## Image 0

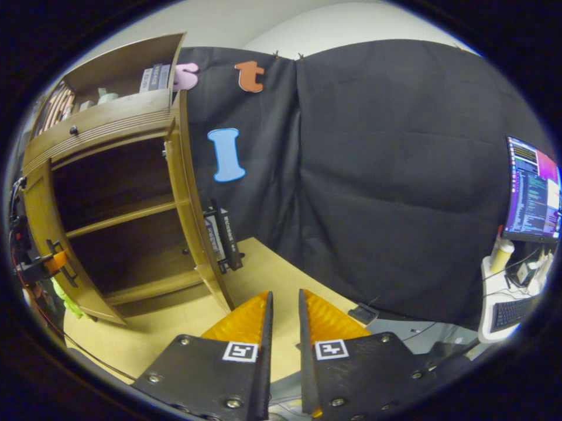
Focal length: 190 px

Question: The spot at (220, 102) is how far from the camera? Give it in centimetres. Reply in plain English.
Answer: The spot at (220, 102) sits about 79 centimeters away.

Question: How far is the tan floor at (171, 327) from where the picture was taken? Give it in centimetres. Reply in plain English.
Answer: The depth is 41 centimeters.

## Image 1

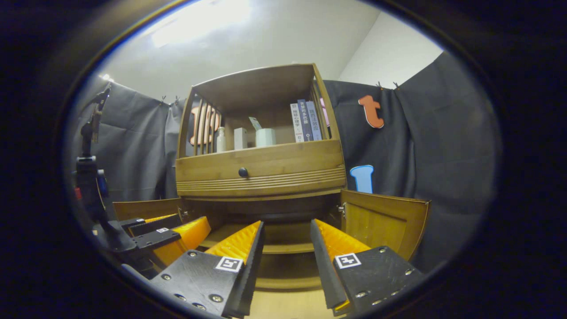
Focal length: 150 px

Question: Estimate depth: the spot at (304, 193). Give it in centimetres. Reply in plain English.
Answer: The camera is 36 centimeters from the spot at (304, 193).

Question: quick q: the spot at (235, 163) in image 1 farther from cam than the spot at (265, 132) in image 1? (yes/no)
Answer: no

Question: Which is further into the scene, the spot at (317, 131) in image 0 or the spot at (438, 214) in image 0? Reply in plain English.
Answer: That's the spot at (317, 131) in image 0.

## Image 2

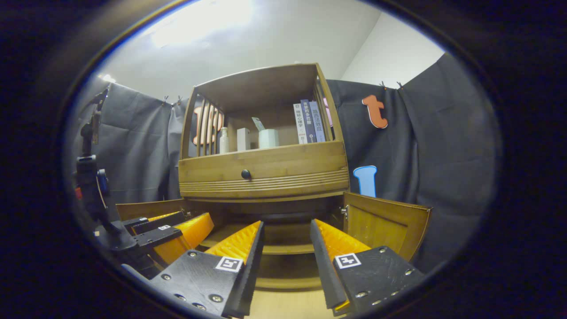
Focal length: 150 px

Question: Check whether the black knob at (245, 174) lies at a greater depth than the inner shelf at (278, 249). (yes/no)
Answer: no

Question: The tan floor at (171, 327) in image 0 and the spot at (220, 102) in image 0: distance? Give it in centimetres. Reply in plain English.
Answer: 114 centimeters

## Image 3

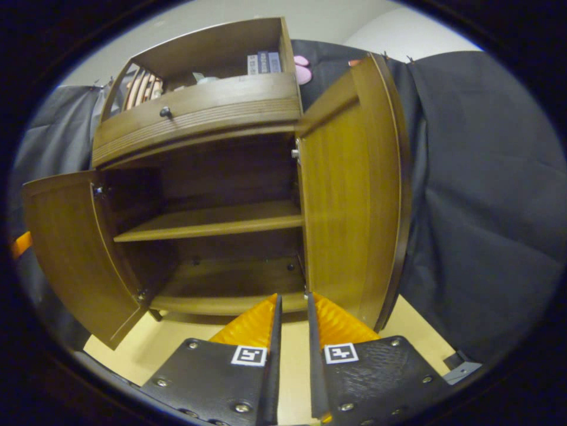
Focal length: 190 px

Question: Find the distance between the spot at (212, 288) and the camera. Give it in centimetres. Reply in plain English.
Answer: Its depth is about 58 centimeters.

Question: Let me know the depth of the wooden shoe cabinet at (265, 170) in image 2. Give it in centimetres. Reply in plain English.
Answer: About 36 centimeters.

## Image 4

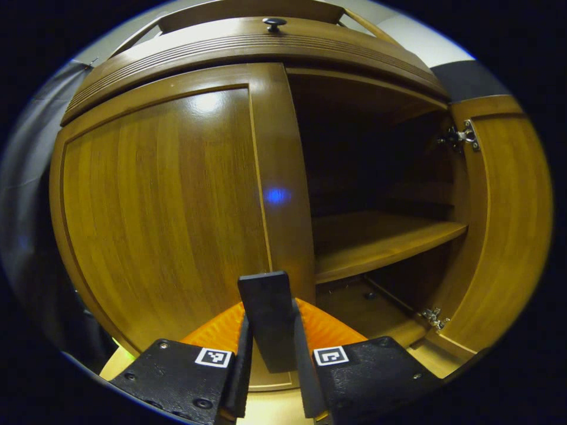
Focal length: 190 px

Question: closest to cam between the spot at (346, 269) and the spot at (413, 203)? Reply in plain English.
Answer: The spot at (346, 269) is nearer the lens.

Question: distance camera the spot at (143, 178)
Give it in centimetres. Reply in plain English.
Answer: Approximately 12 centimeters.

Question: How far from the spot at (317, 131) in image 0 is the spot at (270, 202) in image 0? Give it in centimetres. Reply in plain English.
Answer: approx 54 centimeters

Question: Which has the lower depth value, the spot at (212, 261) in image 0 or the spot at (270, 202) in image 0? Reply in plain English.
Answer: The spot at (212, 261) in image 0 is closest.

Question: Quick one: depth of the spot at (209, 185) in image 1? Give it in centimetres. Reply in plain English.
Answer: Around 35 centimeters.

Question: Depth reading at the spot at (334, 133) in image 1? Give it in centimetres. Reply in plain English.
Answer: It's 40 centimeters away.

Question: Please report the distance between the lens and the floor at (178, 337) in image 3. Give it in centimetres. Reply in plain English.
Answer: The floor at (178, 337) in image 3 sits about 41 centimeters away.

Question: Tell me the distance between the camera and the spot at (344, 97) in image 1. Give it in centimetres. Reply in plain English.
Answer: It's 85 centimeters away.

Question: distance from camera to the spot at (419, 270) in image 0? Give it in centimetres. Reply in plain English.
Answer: Approximately 69 centimeters.

